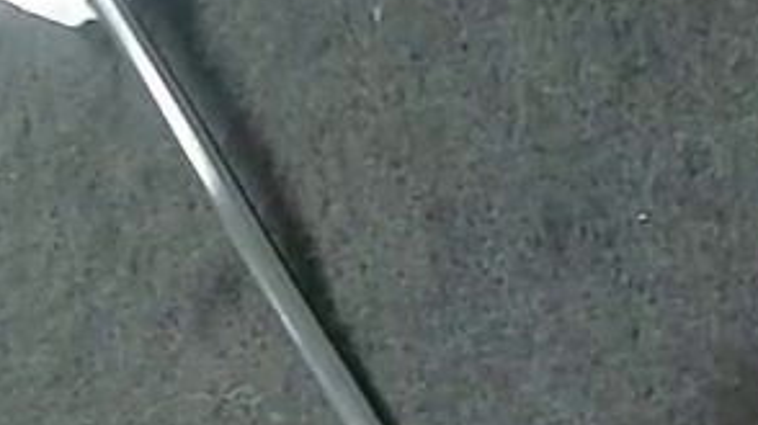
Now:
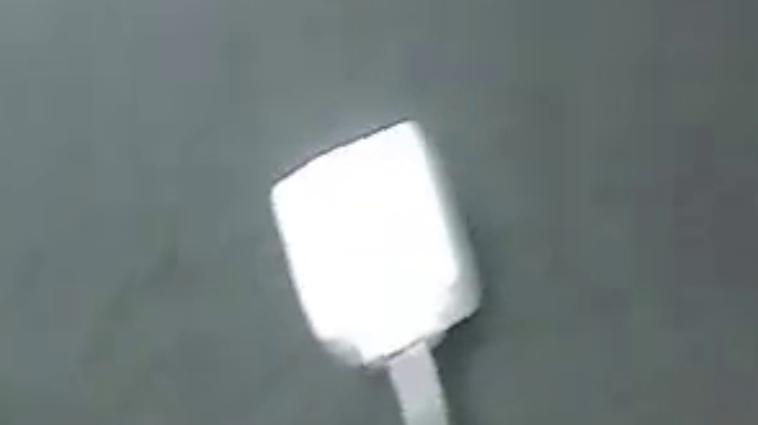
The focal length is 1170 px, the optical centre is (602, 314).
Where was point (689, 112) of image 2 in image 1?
out of view
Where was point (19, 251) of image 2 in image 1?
out of view
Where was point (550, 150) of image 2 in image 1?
out of view
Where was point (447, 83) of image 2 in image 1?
out of view
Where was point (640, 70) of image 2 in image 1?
out of view
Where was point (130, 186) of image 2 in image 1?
out of view
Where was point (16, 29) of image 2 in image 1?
out of view
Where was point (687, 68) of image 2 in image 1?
out of view
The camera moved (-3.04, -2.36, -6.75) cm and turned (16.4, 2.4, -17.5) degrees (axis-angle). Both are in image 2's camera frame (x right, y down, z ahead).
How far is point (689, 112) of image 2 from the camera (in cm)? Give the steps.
Match in image 1: out of view, so can't triangulate
Depth by eye ≈ 28.1 cm
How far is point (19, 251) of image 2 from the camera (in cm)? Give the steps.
Match in image 1: out of view, so can't triangulate
Depth by eye ≈ 31.0 cm
